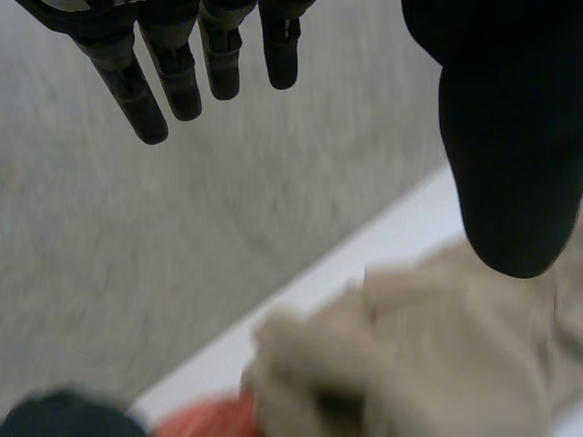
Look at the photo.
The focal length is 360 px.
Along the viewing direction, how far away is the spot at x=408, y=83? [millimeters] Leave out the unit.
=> 869
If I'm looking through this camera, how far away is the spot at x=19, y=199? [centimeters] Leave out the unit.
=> 53
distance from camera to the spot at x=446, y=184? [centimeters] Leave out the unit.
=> 76
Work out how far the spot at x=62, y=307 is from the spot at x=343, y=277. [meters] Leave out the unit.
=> 0.45
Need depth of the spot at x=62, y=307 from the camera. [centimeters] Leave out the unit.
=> 55
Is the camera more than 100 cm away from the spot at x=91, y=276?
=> no
